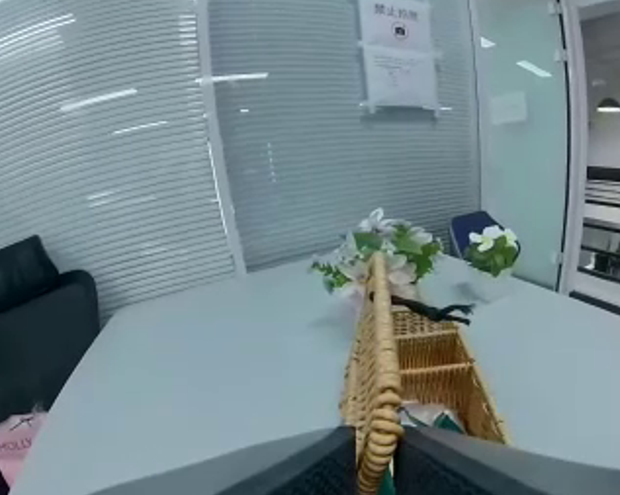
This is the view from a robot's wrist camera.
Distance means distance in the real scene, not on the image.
- How far is it from the point at [497, 188] over to the point at [470, 102]? Answer in a sentence.
- A straight line from the point at [497, 188] to the point at [470, 102] would be 54.1 centimetres long.
- How far away does the point at [470, 102] sit from the point where this was shot? Answer in a sentence.
- Measured from the camera, the point at [470, 102] is 114.7 centimetres away.
- Estimate depth: the point at [617, 452]. Answer in a sentence.
- Relative to the camera, the point at [617, 452] sits at a depth of 14.9 centimetres.
